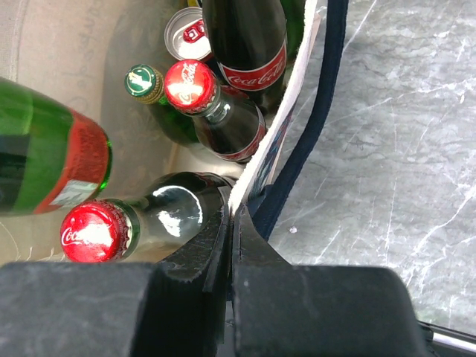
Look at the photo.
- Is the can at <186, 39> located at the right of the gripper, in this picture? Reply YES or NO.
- NO
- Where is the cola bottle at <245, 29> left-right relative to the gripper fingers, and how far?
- right by 0.2 inches
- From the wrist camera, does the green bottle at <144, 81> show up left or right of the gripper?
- left
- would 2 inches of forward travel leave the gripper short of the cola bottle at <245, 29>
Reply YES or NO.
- YES
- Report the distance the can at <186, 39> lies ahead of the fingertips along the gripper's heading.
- around 7.3 inches
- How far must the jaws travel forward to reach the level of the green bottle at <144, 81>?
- around 4.3 inches
